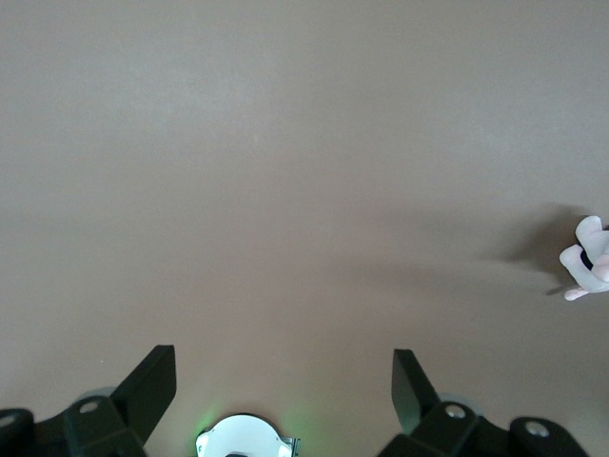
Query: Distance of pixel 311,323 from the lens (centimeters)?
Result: about 66.1 cm
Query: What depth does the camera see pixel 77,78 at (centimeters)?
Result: about 58.1 cm
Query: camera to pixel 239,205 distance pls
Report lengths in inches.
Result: about 24.4 in
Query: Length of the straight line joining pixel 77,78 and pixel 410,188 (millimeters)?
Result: about 563 mm
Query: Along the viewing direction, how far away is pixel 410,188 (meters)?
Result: about 0.608 m
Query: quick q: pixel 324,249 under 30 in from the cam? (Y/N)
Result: Y
